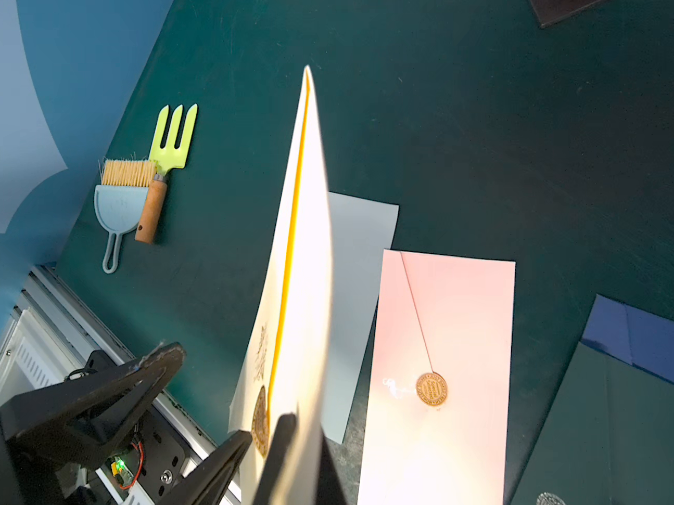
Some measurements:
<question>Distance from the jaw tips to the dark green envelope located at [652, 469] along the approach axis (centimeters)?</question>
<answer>8.9 centimeters.</answer>
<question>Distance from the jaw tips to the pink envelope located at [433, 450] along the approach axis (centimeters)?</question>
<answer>13.1 centimeters.</answer>
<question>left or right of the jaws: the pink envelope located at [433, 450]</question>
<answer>Right.</answer>
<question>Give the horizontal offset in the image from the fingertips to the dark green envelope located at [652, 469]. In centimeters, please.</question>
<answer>Right 25.1 centimeters.</answer>
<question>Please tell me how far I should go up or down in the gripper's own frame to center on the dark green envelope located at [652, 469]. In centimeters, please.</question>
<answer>Down 15.4 centimeters.</answer>
